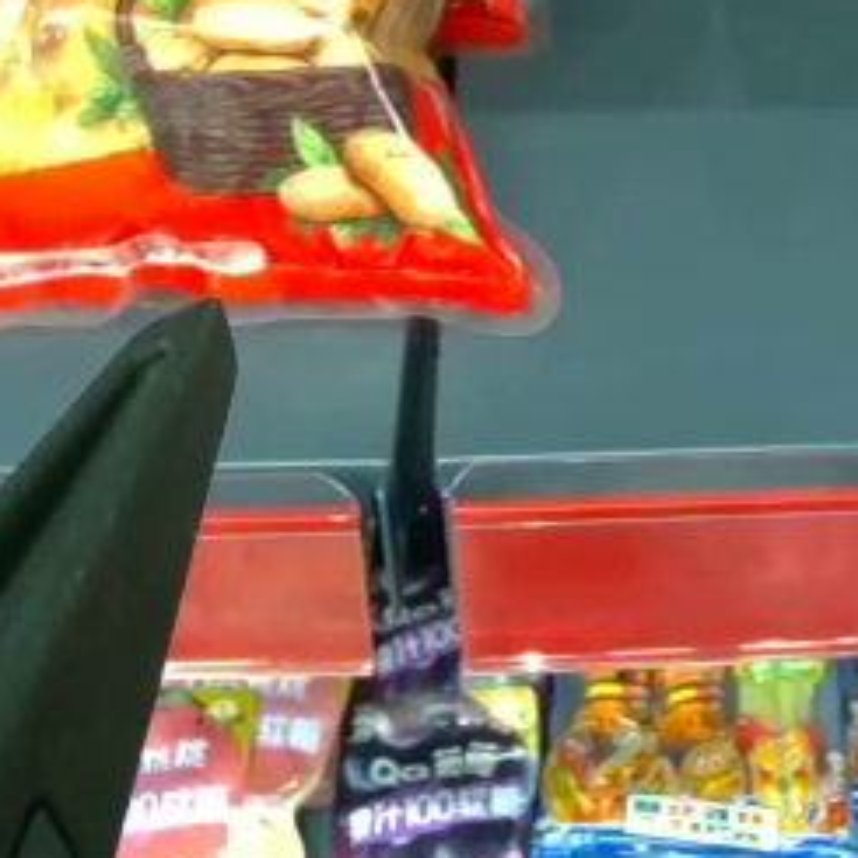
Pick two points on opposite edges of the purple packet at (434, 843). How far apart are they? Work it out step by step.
Real size: about 10.2 cm
Edge pixels: (334, 843), (523, 843)
Size in pixels = 523 - 334 = 189 px
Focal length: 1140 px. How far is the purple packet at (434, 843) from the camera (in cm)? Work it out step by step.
Distance = focal length * real size / size in pixels = 1140 * 10.2 / 189 = 61.5 cm
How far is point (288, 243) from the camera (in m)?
0.273
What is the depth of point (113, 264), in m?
0.274
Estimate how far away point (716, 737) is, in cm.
59.3
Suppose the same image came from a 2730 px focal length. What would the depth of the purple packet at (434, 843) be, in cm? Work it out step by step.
Distance = focal length * real size / size in pixels = 2730 * 10.2 / 189 = 147.3 cm
